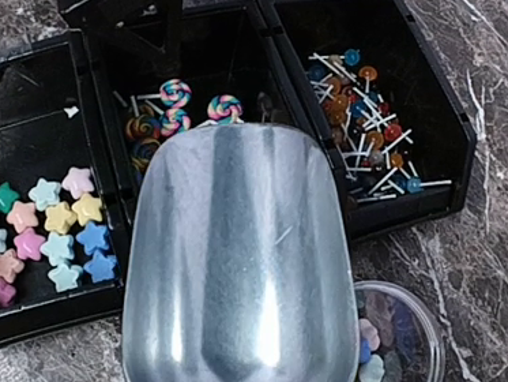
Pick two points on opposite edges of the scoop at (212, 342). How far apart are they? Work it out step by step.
True size ≈ 5.5 cm
Edges: (123, 342), (356, 342)
Size in the image = 356 - 123 = 233 px
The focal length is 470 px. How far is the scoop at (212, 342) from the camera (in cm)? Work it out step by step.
Depth = focal length * true size / size in the image = 470 * 5.5 / 233 = 11.1 cm
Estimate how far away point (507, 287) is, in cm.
35.2
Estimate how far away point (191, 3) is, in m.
0.385
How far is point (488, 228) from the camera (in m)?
0.364
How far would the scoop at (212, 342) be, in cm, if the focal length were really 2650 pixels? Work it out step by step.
Depth = focal length * true size / size in the image = 2650 * 5.5 / 233 = 62.6 cm
